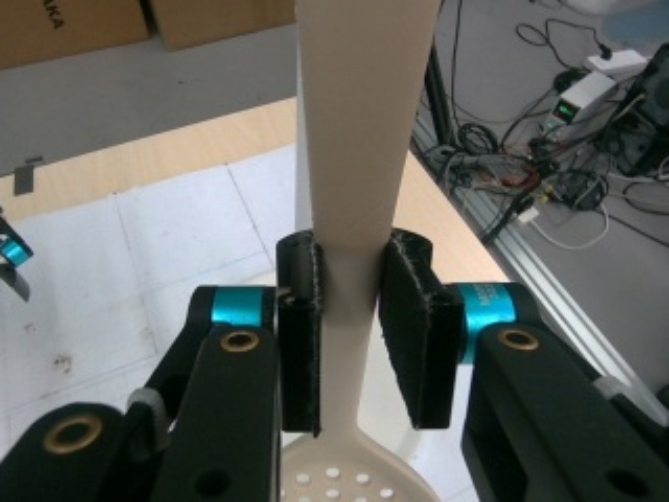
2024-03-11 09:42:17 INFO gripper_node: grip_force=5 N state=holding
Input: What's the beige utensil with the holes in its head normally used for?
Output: Lifting and draining food while cooking
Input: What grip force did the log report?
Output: The log reported a grip force of 5 N.
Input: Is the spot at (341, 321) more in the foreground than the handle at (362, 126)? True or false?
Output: False
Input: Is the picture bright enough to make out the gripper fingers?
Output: Yes, the lighting is good enough to see the gripper fingers clearly.
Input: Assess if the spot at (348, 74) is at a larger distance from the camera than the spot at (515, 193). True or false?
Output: False
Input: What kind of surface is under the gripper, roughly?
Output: White-covered wooden tabletop
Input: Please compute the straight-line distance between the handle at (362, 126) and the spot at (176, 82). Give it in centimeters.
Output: 170.6 cm
